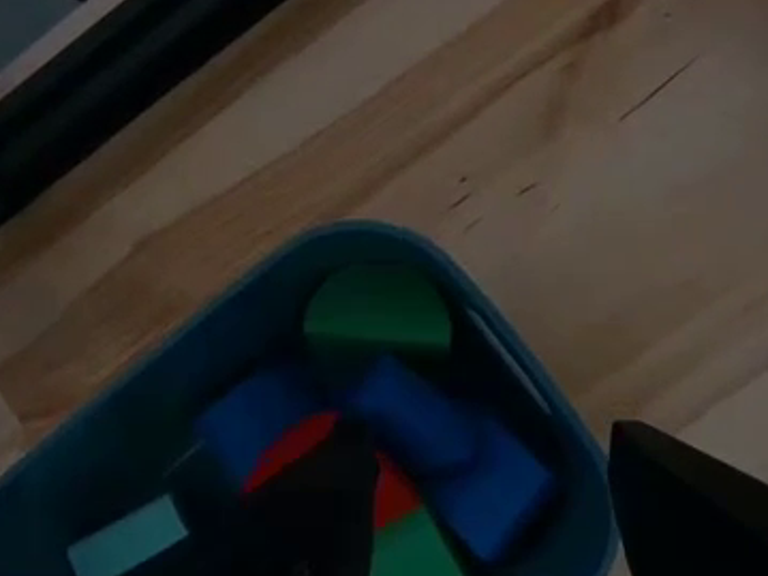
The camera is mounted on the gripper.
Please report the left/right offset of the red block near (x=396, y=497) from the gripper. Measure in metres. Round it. 0.02 left
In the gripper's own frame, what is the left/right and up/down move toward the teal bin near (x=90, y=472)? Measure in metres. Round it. 0.11 left / 0.04 down
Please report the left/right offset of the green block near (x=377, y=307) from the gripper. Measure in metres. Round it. 0.03 left
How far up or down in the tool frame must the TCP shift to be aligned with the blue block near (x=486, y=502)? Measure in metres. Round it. 0.05 down
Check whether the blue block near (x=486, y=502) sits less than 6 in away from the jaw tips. Yes
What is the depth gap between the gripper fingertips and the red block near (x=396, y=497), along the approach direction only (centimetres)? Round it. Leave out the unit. 6
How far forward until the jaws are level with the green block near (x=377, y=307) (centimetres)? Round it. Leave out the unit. 7
